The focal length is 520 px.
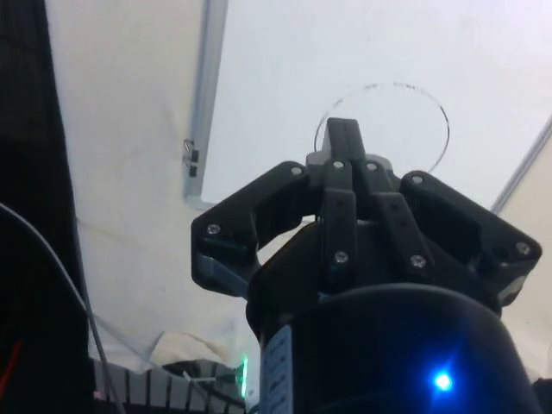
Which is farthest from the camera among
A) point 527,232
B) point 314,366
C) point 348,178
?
point 527,232

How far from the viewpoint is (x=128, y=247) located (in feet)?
2.48

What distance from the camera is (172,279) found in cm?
80.0

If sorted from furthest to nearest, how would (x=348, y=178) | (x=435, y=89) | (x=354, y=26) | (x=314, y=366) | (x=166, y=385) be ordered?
(x=166, y=385), (x=435, y=89), (x=354, y=26), (x=348, y=178), (x=314, y=366)

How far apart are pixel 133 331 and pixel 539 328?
0.67m

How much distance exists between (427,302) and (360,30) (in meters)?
0.45

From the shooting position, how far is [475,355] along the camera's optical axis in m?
0.11

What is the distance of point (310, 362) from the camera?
0.11 metres

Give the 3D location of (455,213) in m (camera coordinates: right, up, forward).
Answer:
(0.058, 0.001, 0.172)

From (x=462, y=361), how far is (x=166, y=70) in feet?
1.69

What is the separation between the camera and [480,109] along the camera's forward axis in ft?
1.86

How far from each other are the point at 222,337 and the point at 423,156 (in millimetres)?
461

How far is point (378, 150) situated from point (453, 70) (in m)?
0.12

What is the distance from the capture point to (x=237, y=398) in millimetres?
1009

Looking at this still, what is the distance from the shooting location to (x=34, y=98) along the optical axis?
4.071ft

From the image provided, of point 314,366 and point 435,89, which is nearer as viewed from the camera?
point 314,366

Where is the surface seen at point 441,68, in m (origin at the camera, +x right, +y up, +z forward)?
(0.166, 0.151, 0.538)

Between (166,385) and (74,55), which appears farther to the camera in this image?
(166,385)

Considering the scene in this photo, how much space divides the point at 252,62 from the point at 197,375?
24.71 inches

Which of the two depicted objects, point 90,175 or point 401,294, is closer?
point 401,294

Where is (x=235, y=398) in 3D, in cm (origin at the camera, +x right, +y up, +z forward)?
(-8.1, -34.8, 100.9)

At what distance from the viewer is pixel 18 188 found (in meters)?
1.41

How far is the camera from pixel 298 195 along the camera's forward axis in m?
0.19
